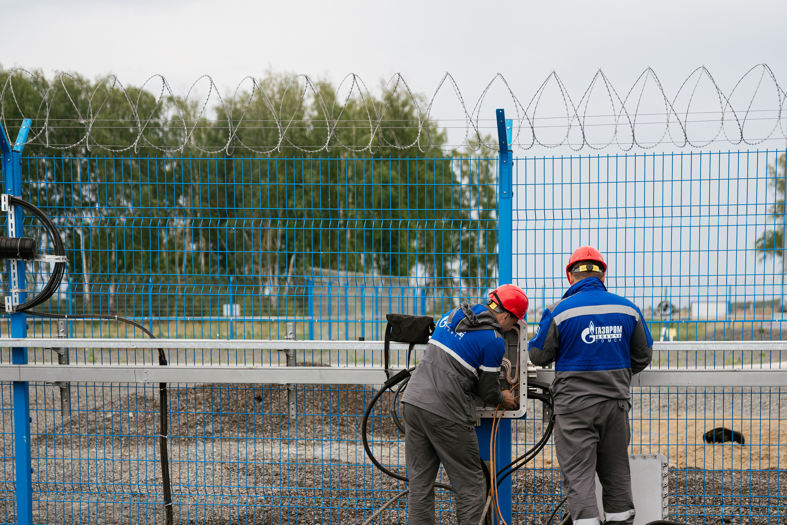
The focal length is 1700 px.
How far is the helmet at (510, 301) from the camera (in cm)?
937.0
